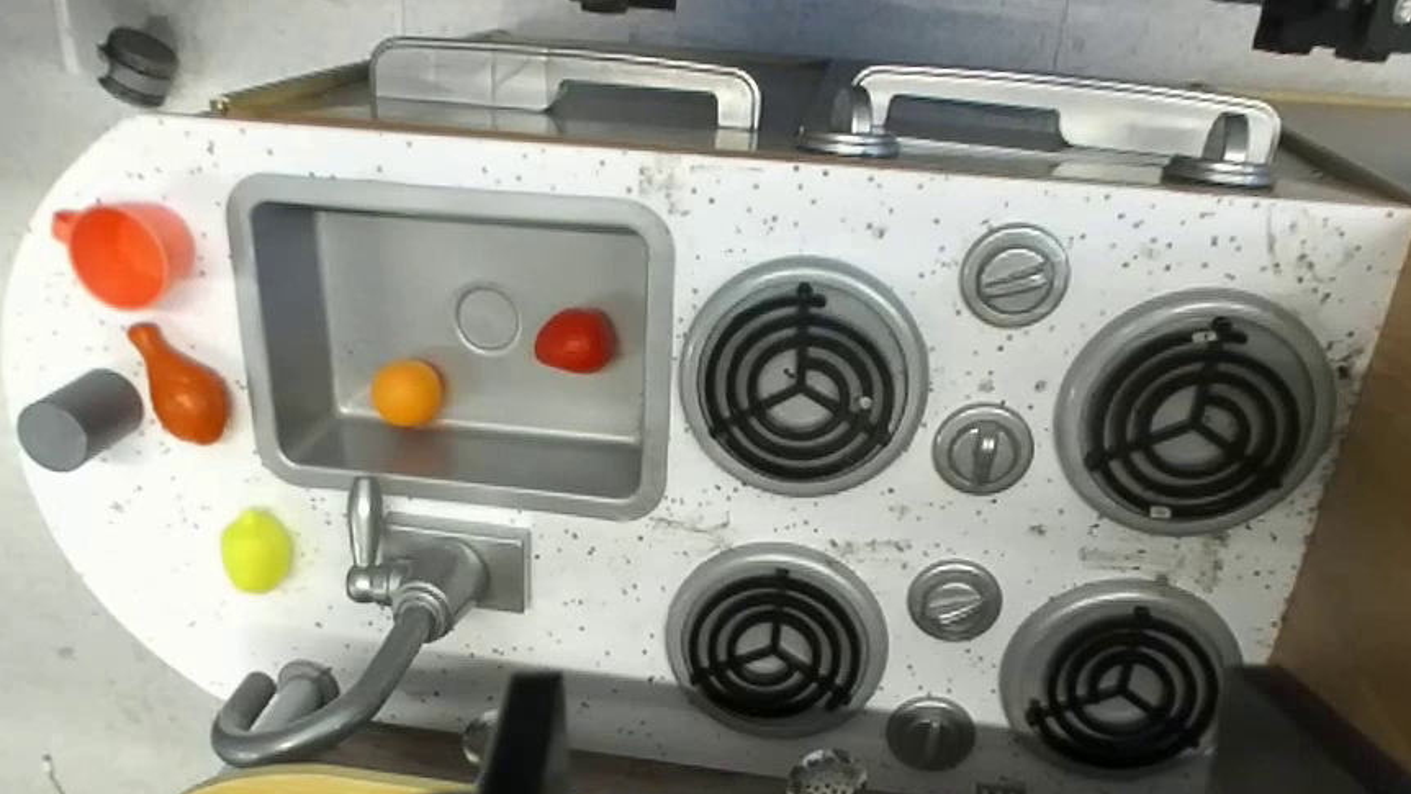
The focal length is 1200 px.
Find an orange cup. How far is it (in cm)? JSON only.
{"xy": [130, 238], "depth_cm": 64.2}
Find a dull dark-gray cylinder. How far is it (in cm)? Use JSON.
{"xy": [79, 418], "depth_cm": 67.5}
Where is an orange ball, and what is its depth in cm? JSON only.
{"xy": [406, 382], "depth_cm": 72.3}
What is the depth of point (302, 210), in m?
0.691
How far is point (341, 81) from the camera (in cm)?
74.0
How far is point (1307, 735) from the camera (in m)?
0.139
